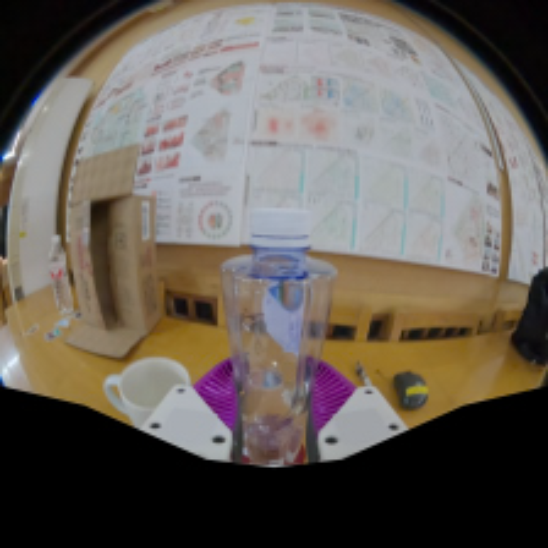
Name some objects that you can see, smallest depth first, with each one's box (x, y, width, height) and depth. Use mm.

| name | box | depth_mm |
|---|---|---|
| white mug | [103, 357, 88, 71] | 168 |
| cardboard box | [66, 147, 95, 210] | 362 |

